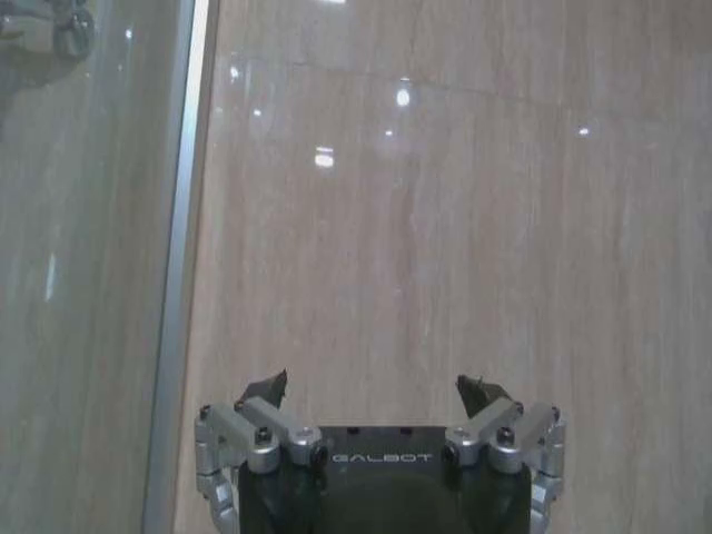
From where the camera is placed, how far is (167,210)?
1.620 ft

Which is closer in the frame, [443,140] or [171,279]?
[171,279]

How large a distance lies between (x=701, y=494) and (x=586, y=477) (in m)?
0.186

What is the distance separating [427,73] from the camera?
64.4 centimetres

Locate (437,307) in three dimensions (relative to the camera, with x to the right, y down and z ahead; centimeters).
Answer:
(12.9, 3.8, 57.3)

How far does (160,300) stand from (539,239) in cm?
59.3

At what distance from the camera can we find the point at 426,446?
123 millimetres

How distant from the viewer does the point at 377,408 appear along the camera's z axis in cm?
53.3

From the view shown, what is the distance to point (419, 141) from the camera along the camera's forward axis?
622 mm

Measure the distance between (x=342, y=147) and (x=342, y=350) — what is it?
253 mm

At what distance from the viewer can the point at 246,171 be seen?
0.574m

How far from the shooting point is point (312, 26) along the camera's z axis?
63.0 cm

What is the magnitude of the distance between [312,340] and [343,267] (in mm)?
98

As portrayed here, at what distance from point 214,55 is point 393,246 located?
376 mm

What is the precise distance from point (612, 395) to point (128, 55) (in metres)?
0.867

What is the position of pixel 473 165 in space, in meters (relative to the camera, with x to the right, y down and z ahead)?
(0.204, -0.144, 0.626)

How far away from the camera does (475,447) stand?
0.119 m

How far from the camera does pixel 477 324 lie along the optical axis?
57.4 centimetres

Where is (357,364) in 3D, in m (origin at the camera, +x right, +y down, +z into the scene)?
(0.002, 0.100, 0.541)

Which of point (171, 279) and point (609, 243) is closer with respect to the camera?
point (171, 279)

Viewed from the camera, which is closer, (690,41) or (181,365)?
(181,365)
